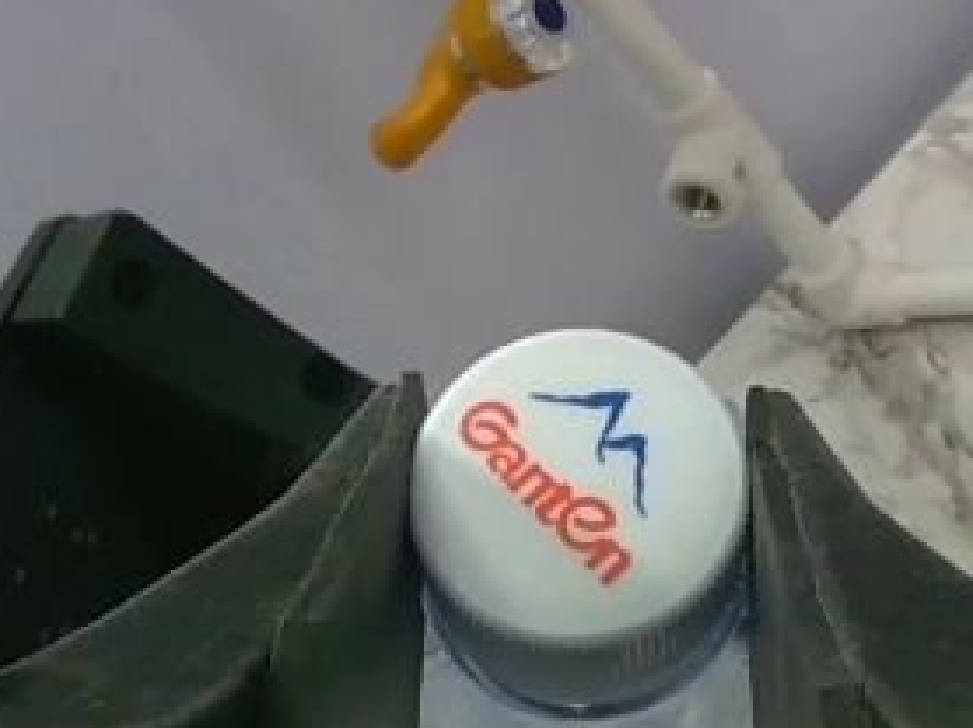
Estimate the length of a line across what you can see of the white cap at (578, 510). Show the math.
Physical size ≈ 3.4 cm
Opposite edges: (567, 704), (589, 330)
Apparent size = √((589 − 567)² + (704 − 330)²) = 375 px
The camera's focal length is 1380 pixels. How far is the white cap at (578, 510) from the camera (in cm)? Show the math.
Depth = focal length × physical size ÷ apparent size = 1380 × 3.4 ÷ 375 = 12.5 cm
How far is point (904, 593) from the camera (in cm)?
8.9
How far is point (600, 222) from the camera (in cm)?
77.4
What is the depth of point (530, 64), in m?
0.481
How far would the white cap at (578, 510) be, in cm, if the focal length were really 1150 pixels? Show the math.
Depth = focal length × physical size ÷ apparent size = 1150 × 3.4 ÷ 375 = 10.4 cm
